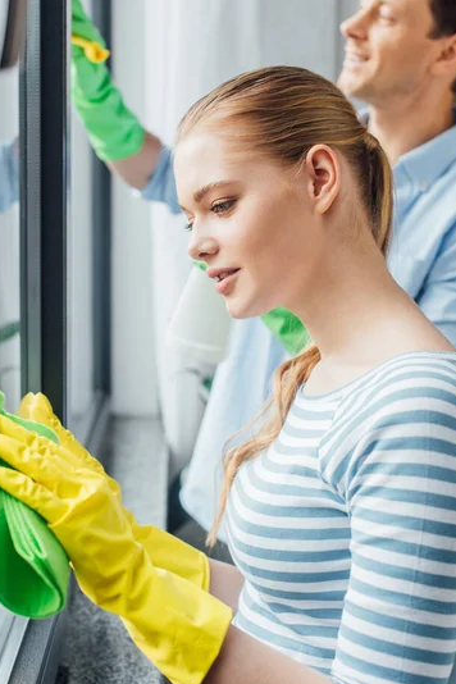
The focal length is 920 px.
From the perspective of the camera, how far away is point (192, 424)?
2106 mm

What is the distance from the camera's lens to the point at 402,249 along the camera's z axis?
1.44 metres

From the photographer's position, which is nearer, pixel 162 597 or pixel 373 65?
pixel 162 597

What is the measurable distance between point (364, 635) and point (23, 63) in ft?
2.54

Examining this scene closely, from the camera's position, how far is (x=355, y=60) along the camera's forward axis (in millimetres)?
1509

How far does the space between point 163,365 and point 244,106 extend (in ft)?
4.24

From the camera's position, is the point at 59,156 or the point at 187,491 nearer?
the point at 59,156

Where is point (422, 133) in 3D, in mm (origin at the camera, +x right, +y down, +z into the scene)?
(324, -348, 1545)

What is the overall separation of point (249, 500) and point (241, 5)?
55.8 inches

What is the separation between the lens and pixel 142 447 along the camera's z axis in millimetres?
2109

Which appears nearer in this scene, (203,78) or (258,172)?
(258,172)

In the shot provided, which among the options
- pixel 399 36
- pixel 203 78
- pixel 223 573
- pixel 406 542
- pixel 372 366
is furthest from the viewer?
pixel 203 78

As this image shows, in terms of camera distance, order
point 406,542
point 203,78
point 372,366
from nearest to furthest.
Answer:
point 406,542, point 372,366, point 203,78

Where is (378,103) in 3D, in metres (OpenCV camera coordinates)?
(0.24, -0.39, 1.50)

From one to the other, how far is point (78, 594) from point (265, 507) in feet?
2.13

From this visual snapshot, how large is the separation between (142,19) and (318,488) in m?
1.68

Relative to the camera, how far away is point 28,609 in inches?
25.1

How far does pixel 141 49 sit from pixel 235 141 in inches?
58.4

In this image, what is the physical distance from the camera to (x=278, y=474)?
2.70 ft

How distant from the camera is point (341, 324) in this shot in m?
0.85

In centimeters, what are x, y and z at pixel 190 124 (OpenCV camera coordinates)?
(-4, -20, 87)

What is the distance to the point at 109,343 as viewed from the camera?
232 cm

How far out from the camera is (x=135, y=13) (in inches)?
85.7
